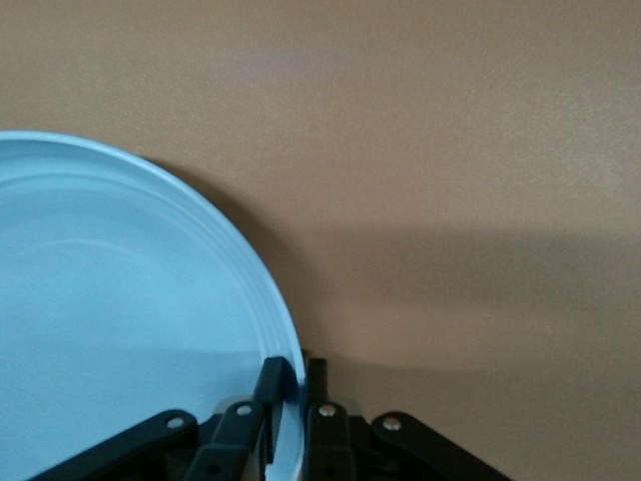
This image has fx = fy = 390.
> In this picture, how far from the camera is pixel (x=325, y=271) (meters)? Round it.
about 0.16 meters
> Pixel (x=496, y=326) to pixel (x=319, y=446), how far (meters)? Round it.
about 0.10 meters
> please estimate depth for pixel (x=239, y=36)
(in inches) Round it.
about 6 inches
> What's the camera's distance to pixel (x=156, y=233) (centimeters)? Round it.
about 15 centimeters
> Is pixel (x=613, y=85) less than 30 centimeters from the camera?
yes
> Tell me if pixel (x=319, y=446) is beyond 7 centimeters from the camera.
yes
